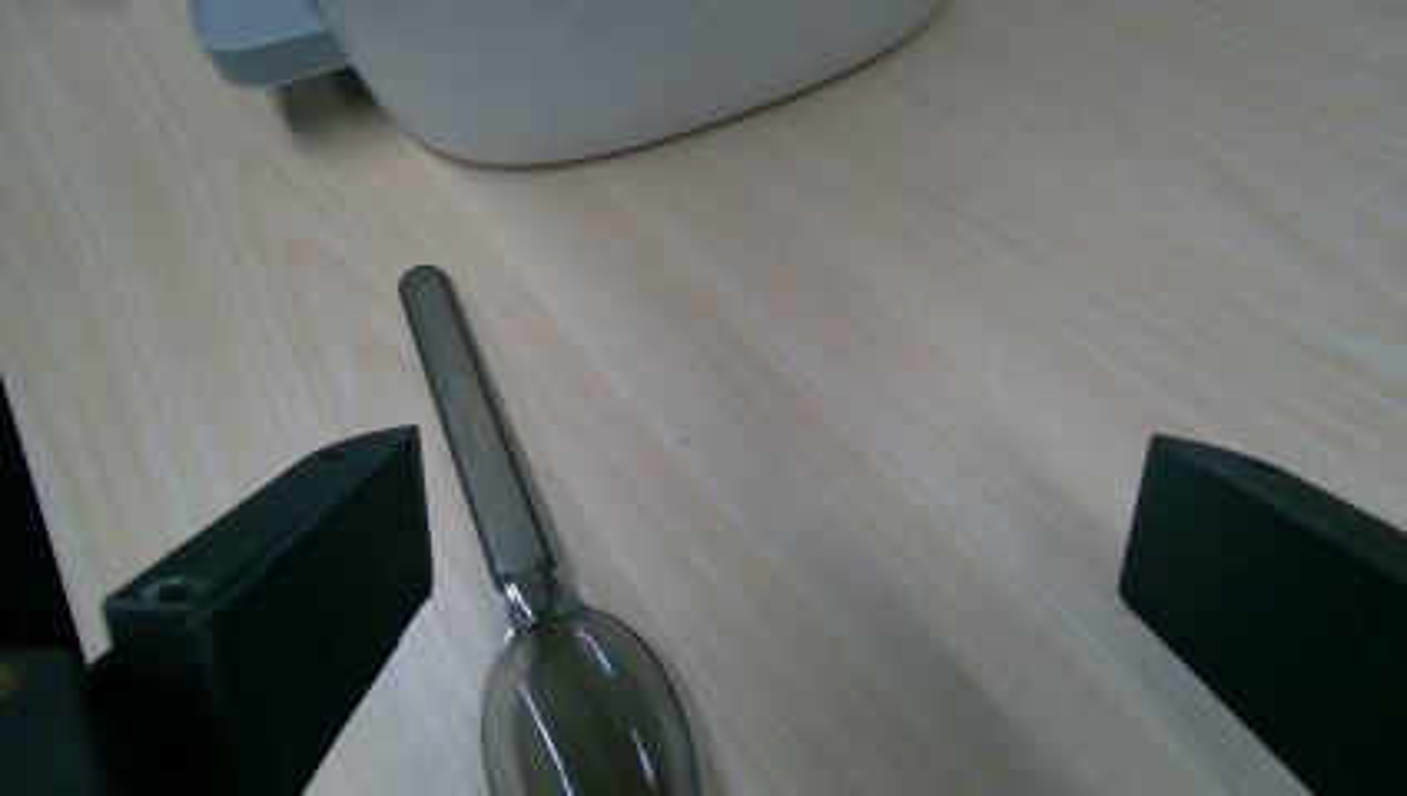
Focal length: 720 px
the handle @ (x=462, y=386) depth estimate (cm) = 14.8
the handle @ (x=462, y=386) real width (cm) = 1.2
